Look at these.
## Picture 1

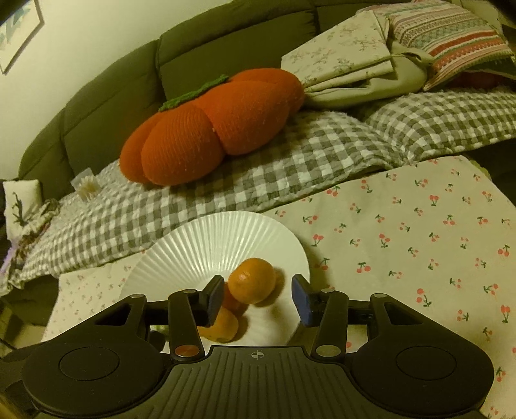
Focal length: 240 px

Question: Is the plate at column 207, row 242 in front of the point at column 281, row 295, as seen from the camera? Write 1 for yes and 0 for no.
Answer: 0

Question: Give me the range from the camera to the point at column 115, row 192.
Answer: Approximately 0.443 meters

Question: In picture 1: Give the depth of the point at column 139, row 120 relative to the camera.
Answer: Approximately 0.748 meters

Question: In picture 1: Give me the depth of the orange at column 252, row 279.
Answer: Approximately 0.193 meters

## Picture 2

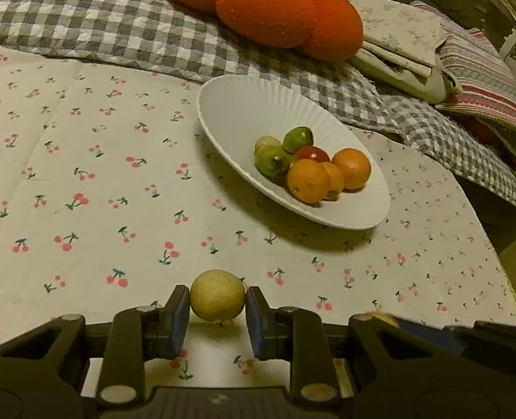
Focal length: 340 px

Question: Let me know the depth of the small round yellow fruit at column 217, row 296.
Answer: Approximately 0.148 meters

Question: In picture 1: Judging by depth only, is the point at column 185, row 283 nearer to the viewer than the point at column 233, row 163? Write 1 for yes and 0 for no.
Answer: 1

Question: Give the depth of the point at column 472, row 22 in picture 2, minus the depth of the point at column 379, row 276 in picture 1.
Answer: 0.730 meters

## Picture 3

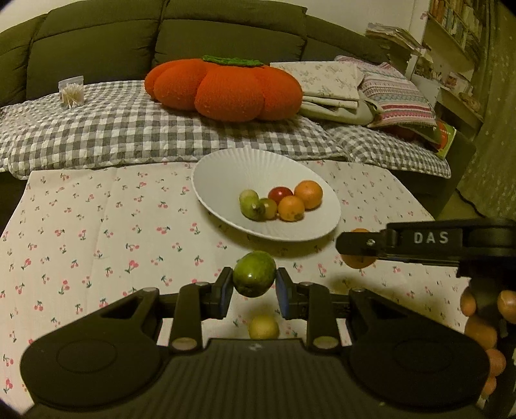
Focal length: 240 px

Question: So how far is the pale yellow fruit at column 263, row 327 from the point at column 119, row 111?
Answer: Approximately 0.448 meters

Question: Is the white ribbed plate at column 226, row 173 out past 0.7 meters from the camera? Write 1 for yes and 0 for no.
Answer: 0

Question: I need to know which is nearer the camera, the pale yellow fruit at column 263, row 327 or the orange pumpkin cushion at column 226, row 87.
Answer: The pale yellow fruit

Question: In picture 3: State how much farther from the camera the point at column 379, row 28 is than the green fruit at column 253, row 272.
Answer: Approximately 0.742 meters

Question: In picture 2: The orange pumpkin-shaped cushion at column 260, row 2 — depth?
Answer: Approximately 0.357 meters

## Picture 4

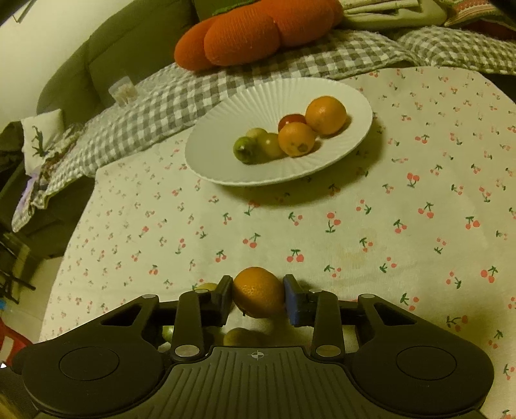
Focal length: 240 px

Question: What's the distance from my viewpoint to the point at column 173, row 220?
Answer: Approximately 0.268 meters

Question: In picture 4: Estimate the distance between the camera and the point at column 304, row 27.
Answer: Approximately 0.285 meters

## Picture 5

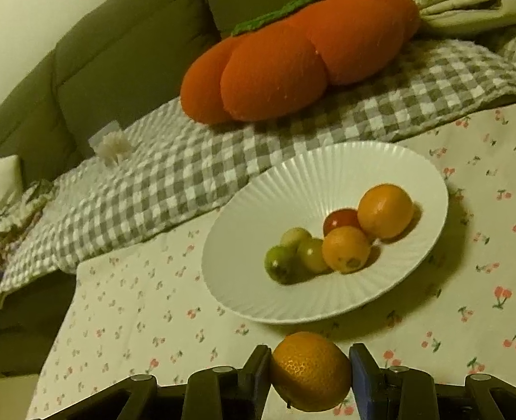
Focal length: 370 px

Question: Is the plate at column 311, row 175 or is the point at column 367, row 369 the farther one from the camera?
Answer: The plate at column 311, row 175

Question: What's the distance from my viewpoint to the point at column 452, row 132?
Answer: Approximately 0.340 meters

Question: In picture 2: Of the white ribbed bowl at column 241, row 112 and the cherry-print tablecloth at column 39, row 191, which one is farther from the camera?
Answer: The white ribbed bowl

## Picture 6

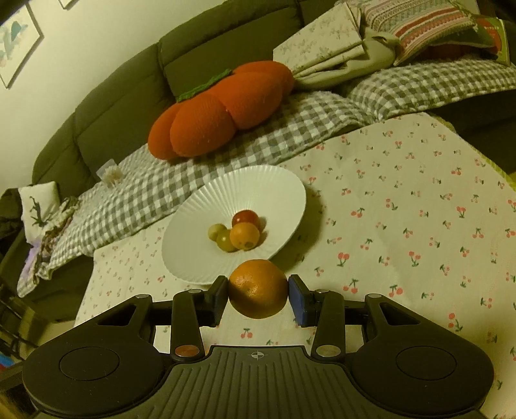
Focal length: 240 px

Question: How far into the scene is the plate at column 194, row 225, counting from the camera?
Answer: Approximately 0.357 meters

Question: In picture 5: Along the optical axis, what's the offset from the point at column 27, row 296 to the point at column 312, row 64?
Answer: Approximately -0.295 meters

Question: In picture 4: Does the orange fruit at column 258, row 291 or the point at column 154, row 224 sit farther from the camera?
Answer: The point at column 154, row 224

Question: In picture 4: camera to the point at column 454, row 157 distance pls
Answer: Approximately 0.174 meters

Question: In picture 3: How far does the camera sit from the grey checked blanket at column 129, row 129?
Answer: Approximately 0.368 meters

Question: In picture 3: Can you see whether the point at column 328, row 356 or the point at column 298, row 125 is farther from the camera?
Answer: The point at column 298, row 125

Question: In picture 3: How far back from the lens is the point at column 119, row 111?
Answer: Approximately 0.384 meters

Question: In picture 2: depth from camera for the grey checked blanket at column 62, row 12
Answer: Approximately 0.305 meters

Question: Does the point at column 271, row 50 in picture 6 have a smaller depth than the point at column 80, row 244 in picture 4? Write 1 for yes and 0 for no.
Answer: 0

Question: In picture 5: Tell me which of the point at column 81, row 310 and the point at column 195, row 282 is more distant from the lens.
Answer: The point at column 81, row 310

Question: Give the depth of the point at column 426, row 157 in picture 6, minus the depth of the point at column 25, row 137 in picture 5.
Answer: -0.850 meters

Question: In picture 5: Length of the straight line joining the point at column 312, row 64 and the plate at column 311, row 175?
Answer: Approximately 0.130 meters

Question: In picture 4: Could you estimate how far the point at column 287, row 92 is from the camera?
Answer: Approximately 0.292 meters

